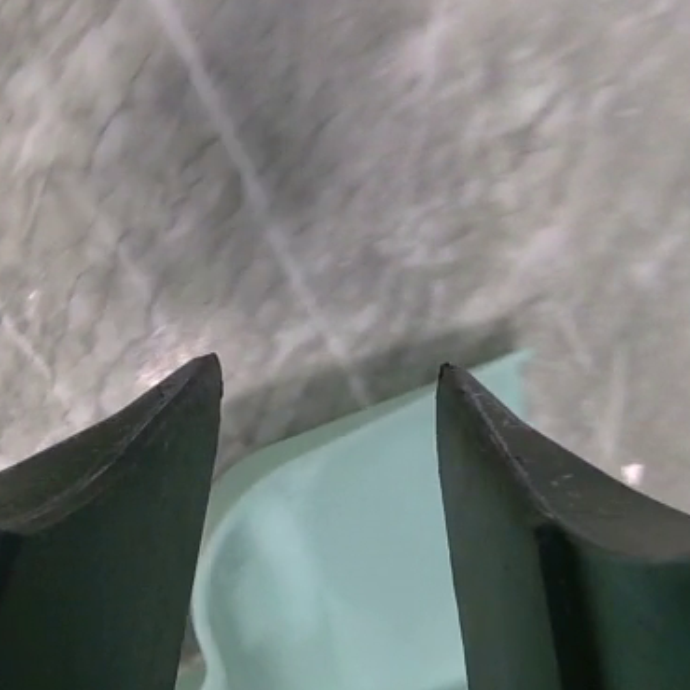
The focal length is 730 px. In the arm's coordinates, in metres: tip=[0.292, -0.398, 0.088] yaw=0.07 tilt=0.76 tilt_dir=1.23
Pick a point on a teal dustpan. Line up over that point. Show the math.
Teal dustpan: pixel (325, 599)
Going straight down, the gripper lands at: (253, 306)
Error right in the image ~ 0.025 m
Error up in the image ~ -0.105 m
Image right, in the arm's axes = (cos(yaw), sin(yaw)) = (cos(0.07), sin(0.07)) = (0.998, 0.070)
Image up, in the arm's axes = (-sin(yaw), cos(yaw)) = (-0.070, 0.998)
Move = error right * image right + error up * image up = 0.025 * (0.998, 0.070) + (-0.105) * (-0.070, 0.998) = (0.032, -0.103) m
Target = tip + move = (0.292, -0.398) + (0.032, -0.103) = (0.324, -0.501) m
Length of the move = sqrt(0.032**2 + (-0.103)**2) = 0.108 m
Lined up before moving (within 0.02 m)? 0.108 >= 0.02, so no
